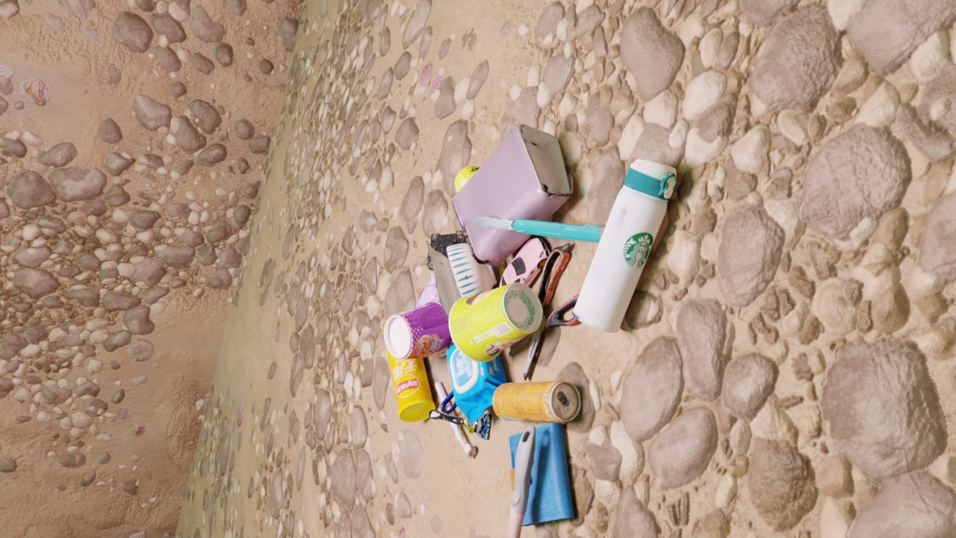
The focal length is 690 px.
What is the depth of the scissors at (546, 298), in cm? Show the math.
Opposite edges: (569, 242), (524, 380)
Physical size across the view ≈ 22.1 cm
Size in the image = √((569 − 524)² + (380 − 242)²) = 145 px
Depth = focal length × physical size ÷ size in the image = 690 × 22.1 ÷ 145 = 105.2 cm
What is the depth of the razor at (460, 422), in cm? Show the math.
Opposite edges: (428, 418), (491, 423)
Physical size across the view ≈ 10.9 cm
Size in the image = √((491 − 428)² + (423 − 418)²) = 63 px
Depth = focal length × physical size ÷ size in the image = 690 × 10.9 ÷ 63 = 119.4 cm
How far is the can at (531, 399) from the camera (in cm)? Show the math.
Opposite edges: (492, 402), (581, 402)
Physical size across the view ≈ 13.1 cm
Size in the image = 581 − 492 = 89 px
Depth = focal length × physical size ÷ size in the image = 690 × 13.1 ÷ 89 = 101.6 cm
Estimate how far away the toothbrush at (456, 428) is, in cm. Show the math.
Opposite edges: (434, 382), (474, 457)
Physical size across the view ≈ 15.2 cm
Size in the image = √((474 − 434)² + (457 − 382)²) = 85 px
Depth = focal length × physical size ÷ size in the image = 690 × 15.2 ÷ 85 = 123.4 cm
